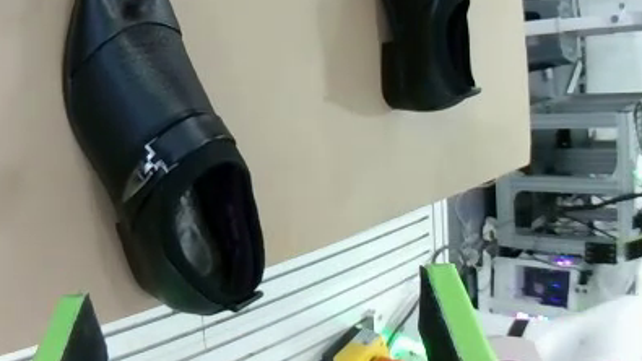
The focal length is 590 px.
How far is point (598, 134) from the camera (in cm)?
268.8
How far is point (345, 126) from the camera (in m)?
0.607
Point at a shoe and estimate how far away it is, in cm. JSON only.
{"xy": [160, 150], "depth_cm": 37.1}
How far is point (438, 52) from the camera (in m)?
0.585
